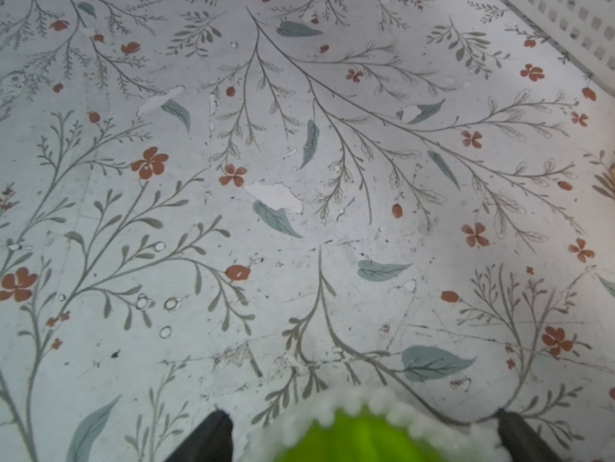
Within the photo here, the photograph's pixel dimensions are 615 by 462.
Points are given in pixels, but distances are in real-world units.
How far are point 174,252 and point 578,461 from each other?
194 mm

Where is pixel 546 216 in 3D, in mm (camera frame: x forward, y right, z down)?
(174, 130, -7)

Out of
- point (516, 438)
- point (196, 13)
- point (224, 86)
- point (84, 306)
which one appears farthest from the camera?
point (196, 13)

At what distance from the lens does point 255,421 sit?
0.145 metres

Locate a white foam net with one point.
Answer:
[493,450]

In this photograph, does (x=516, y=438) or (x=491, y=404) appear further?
(x=491, y=404)

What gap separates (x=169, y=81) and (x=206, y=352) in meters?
0.166

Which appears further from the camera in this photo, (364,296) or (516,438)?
(364,296)

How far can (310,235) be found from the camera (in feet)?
0.598

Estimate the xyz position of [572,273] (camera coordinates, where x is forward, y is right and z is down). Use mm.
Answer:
(158, 132, 20)

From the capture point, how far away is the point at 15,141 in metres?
0.227

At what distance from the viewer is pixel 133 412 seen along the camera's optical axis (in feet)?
0.499

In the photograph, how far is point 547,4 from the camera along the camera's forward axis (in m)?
0.224

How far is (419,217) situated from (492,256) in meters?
0.041

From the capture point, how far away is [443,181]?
19.1 centimetres

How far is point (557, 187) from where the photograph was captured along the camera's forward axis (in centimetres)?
18.2

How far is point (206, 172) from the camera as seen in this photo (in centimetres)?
20.6

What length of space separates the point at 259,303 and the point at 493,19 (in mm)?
263
